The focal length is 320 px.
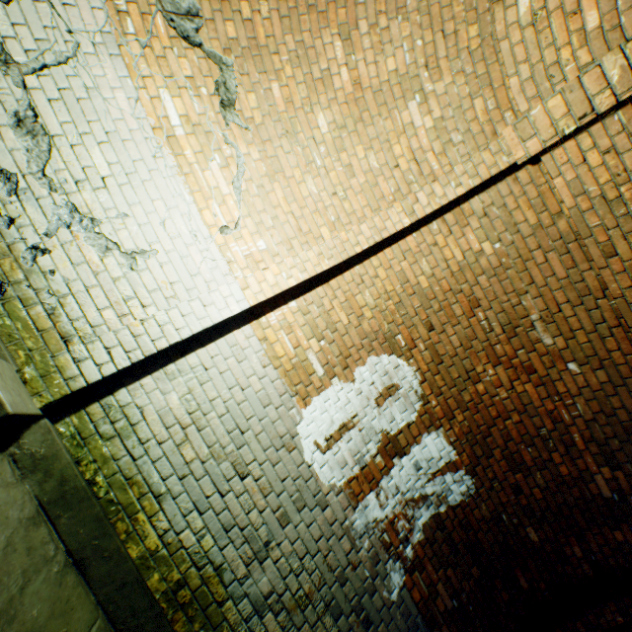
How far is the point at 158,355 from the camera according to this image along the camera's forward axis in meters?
2.53

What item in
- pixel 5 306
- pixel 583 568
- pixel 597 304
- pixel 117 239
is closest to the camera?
pixel 5 306

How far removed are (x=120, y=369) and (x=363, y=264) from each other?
2.54 metres

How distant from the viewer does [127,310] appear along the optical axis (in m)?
2.48

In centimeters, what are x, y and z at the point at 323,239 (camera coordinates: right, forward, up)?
(8, 350, 85)

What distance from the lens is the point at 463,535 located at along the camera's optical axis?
140 inches

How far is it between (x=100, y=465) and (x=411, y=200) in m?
3.54

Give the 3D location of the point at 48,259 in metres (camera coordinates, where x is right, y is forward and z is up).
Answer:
(-1.92, 2.27, 0.41)

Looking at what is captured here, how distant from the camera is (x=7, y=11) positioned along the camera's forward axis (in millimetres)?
2162

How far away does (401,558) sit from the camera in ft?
10.4

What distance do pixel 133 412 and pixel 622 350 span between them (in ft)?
14.7

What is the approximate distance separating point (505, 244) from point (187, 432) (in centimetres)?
355

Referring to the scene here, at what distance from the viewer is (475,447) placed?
3678 millimetres

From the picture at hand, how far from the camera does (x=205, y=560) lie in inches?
92.4

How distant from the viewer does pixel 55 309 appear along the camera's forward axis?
2240mm

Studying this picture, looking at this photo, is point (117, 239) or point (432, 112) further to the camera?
point (432, 112)

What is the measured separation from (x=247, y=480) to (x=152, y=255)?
2.05m

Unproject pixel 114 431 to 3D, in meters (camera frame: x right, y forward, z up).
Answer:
(-1.45, 2.26, -0.82)

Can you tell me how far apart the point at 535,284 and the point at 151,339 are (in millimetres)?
3696

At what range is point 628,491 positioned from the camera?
3.47 m

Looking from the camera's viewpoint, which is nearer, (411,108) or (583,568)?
(411,108)

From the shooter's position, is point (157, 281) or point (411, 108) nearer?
point (157, 281)

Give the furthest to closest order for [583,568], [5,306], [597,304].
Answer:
[583,568], [597,304], [5,306]
